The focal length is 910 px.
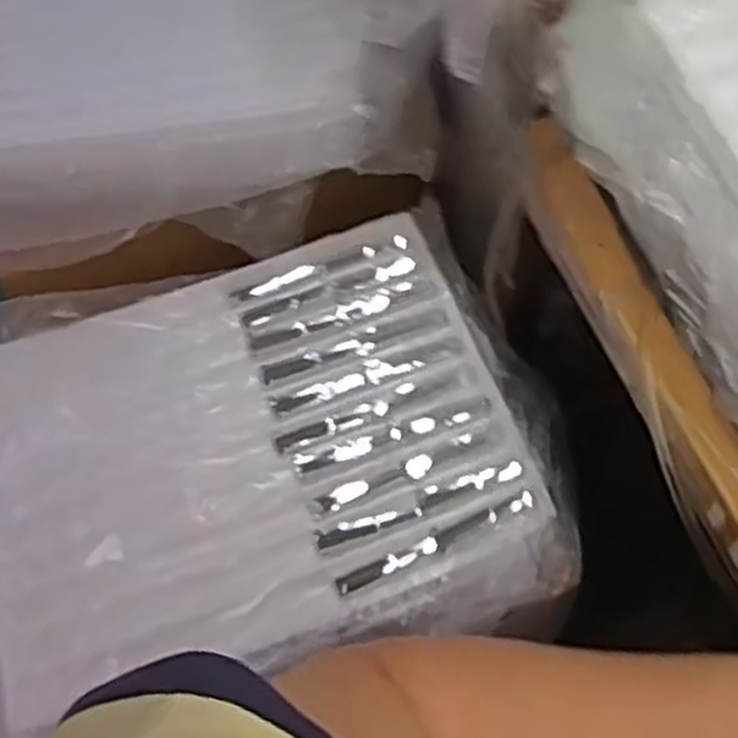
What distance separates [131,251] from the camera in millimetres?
795

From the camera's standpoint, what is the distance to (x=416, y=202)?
0.81 metres

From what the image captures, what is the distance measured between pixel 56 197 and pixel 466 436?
0.40 metres

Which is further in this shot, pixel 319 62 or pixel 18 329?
pixel 319 62

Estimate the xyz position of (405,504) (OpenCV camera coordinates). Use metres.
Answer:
(0.027, 0.102, 0.705)

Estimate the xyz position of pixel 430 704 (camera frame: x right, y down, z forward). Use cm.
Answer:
(2.6, 13.8, 39.0)

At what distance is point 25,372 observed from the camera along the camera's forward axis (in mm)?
764

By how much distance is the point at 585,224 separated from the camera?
22.71 inches

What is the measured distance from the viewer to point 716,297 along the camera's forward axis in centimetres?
45.9

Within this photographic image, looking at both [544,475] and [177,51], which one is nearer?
[544,475]

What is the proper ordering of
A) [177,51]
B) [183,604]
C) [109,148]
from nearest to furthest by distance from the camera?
[183,604], [109,148], [177,51]

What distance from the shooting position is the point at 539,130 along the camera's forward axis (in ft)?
1.94

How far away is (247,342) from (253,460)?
107 millimetres

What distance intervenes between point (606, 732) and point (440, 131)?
0.55m

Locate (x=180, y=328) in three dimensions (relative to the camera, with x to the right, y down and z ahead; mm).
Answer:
(-164, -36, 793)

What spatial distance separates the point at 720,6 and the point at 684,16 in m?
0.03

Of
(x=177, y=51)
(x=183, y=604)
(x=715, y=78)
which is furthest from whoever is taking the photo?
(x=177, y=51)

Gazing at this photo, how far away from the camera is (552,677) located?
387 millimetres

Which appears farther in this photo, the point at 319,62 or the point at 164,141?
the point at 319,62

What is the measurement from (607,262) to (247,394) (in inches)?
12.96

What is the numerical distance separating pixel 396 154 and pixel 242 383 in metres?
0.23

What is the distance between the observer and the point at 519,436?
72.5 centimetres

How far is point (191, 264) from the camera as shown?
0.81 m
